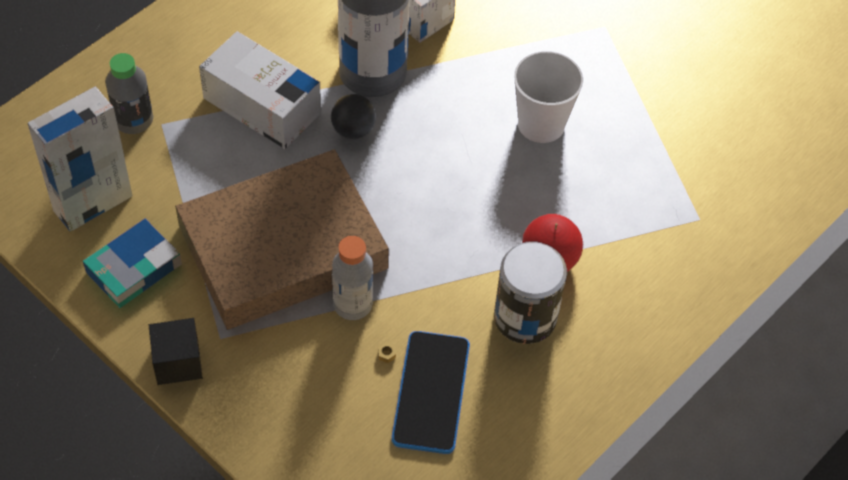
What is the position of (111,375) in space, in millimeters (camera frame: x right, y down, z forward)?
(-537, 233, 2619)

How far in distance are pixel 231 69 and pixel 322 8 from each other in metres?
0.204

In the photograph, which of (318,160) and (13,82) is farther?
(13,82)

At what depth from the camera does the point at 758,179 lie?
75.01 inches

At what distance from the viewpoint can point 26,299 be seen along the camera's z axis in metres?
2.697

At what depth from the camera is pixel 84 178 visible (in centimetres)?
177.2

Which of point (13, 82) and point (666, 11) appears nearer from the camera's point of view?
point (666, 11)

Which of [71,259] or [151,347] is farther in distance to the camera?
[71,259]

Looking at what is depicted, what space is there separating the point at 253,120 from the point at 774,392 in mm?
714

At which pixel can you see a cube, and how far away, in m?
[175, 351], 1.684 m

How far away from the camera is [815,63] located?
201.3 centimetres

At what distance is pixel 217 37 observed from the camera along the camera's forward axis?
6.574 ft

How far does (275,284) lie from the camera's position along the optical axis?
1.743 m

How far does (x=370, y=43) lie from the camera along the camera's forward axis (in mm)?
1870

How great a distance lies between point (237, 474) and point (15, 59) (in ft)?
5.208

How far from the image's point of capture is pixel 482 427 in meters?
1.703

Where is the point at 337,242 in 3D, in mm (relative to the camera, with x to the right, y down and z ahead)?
(-101, 3, 1778)

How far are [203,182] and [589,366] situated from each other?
524mm

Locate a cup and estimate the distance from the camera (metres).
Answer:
(546,86), 1.929 metres
